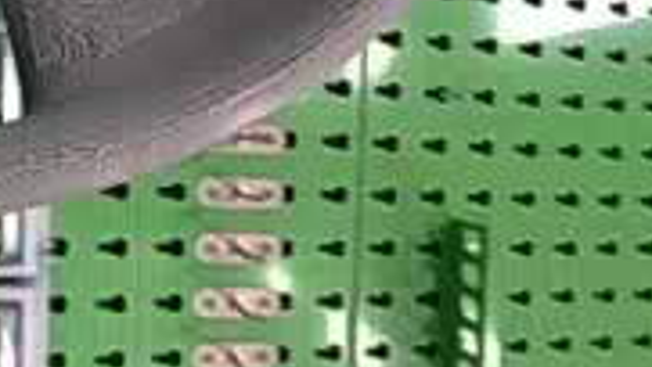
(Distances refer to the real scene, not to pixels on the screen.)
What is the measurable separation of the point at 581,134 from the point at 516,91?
0.09m

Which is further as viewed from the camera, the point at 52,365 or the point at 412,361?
the point at 412,361

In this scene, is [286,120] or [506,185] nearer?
[286,120]

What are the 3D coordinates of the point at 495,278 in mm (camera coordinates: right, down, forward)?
(150, 85, 695)

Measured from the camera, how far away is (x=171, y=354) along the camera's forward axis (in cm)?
70.2

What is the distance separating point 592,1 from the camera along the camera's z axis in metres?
0.78

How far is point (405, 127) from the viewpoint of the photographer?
73.6 centimetres

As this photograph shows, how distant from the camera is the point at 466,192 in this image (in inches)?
29.82

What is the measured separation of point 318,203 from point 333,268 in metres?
0.06

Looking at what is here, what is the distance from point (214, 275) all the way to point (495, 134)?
302 millimetres

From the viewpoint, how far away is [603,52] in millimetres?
790

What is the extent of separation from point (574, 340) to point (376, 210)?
0.25m

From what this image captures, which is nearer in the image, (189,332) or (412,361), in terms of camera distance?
(189,332)

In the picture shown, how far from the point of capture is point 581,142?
0.79m

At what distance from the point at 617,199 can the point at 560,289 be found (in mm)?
112

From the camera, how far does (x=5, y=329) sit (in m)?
0.50

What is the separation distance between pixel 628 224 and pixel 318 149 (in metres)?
0.34

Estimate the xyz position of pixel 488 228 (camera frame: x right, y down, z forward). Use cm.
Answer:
(14.3, 4.0, 69.5)

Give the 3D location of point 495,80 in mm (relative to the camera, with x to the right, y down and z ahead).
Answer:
(164, -100, 759)

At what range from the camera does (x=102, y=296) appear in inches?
26.28

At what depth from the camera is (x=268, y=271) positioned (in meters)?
0.70
